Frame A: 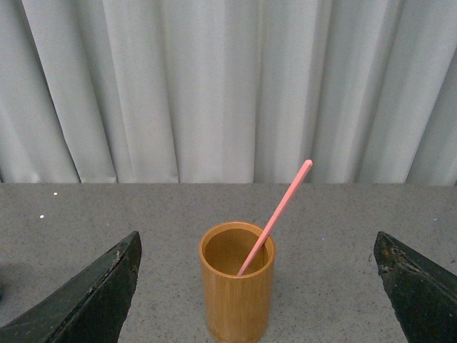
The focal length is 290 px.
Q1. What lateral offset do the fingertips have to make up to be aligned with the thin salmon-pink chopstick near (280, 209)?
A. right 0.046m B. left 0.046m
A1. A

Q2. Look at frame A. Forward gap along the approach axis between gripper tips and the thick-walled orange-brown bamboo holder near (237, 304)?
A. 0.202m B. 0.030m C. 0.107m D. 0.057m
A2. C

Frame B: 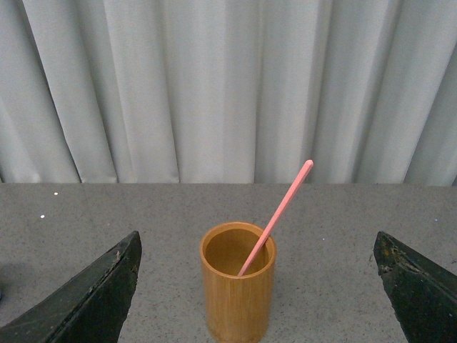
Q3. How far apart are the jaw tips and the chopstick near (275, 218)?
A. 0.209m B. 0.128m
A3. A

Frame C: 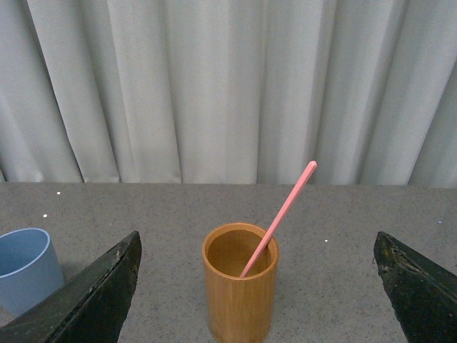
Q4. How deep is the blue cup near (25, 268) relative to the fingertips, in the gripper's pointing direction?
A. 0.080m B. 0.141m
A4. B

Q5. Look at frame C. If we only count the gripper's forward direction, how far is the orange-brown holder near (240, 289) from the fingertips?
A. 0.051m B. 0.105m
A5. B

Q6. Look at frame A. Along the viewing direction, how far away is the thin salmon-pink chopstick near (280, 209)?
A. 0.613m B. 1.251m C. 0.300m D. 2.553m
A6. C

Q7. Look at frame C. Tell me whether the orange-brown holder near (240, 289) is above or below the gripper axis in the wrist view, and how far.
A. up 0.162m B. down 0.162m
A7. B

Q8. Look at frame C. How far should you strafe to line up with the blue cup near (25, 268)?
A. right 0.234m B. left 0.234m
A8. B

